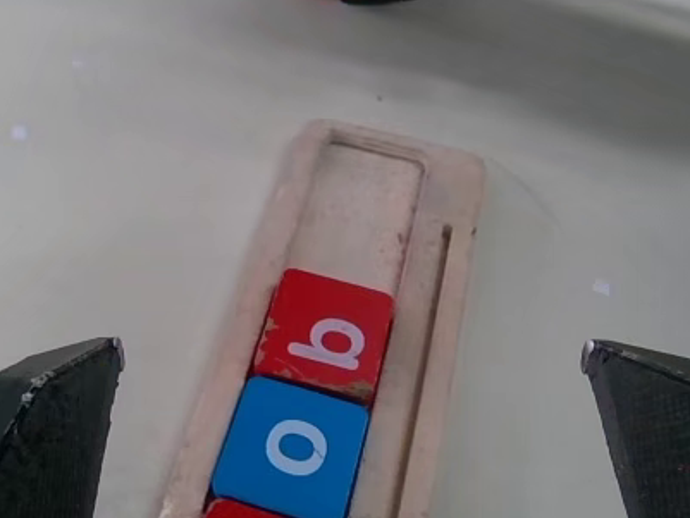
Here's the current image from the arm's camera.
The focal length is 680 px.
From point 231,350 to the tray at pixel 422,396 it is 5.0 cm.
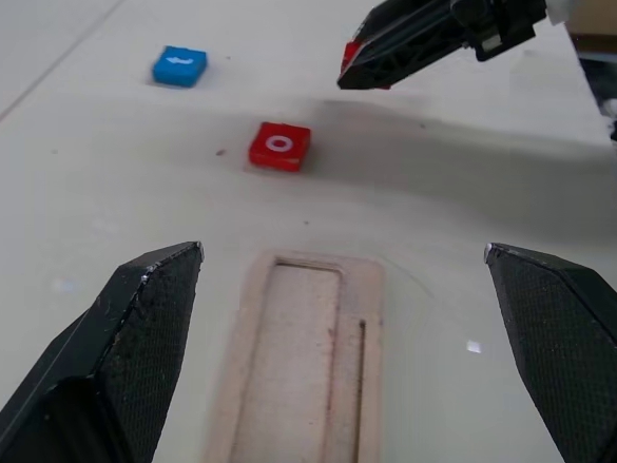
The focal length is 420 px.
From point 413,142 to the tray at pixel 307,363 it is 15.3 cm.
